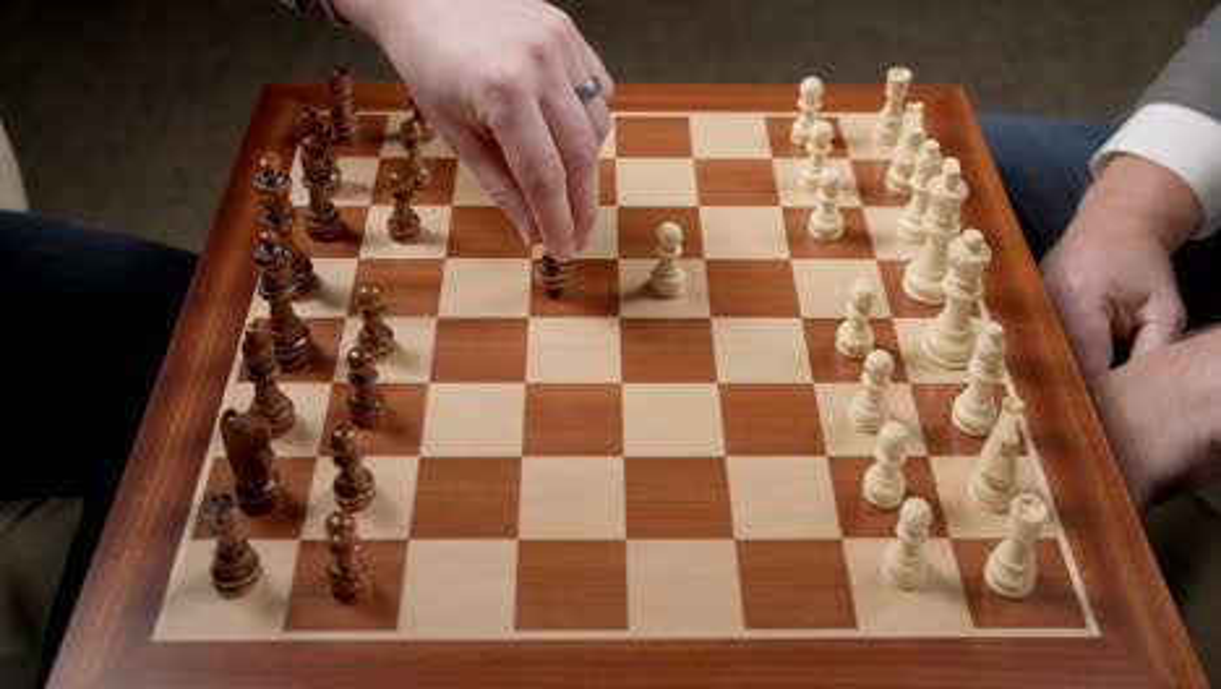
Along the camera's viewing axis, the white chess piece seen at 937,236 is 96 centimeters out.
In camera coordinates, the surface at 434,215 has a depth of 101 centimeters.
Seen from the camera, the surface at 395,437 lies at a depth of 88 centimeters.
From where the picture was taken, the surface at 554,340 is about 93 centimeters away.
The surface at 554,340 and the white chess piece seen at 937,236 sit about 20 centimeters from each other.
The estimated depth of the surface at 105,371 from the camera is 101 centimeters.
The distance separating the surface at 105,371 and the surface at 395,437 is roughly 22 centimeters.
